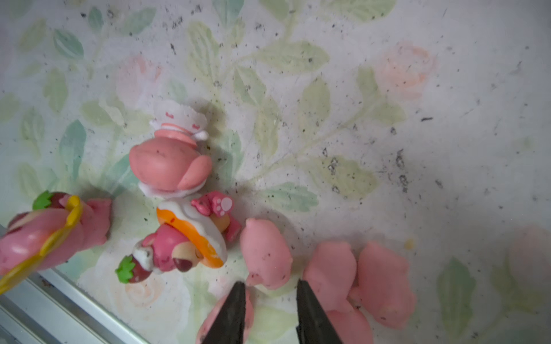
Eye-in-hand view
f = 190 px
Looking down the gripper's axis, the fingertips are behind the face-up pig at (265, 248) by 3.4 cm.
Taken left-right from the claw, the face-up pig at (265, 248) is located 0.2 cm left.
